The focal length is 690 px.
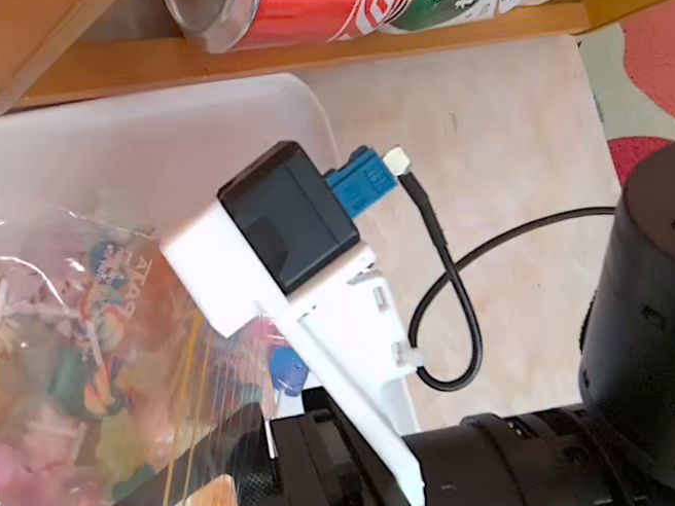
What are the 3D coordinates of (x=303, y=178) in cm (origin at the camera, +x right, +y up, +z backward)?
(-1.0, 1.7, -16.8)

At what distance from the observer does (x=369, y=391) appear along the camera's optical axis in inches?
7.04

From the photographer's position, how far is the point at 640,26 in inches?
26.26

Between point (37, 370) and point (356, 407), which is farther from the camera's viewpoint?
point (37, 370)

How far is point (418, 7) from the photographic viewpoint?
363mm

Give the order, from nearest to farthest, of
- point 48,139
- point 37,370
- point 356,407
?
1. point 356,407
2. point 37,370
3. point 48,139

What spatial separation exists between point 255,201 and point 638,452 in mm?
102

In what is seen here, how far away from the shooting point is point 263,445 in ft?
0.706

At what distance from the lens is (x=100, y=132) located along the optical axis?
0.289 meters

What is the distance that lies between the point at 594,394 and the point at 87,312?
0.564 ft

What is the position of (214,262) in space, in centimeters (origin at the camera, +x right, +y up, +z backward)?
(-3.1, -0.2, -16.4)

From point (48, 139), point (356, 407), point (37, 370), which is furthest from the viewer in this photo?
point (48, 139)

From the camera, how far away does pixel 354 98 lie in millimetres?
419

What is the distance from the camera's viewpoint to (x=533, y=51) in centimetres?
56.7

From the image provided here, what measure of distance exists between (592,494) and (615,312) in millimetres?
43

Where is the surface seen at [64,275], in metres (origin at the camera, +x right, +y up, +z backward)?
(-0.109, -0.008, -0.259)

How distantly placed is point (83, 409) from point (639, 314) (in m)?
0.175

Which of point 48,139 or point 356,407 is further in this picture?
point 48,139

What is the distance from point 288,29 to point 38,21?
0.130 m

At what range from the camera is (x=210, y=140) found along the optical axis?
33.3 cm

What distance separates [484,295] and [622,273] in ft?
1.031

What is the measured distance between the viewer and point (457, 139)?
48.3 centimetres
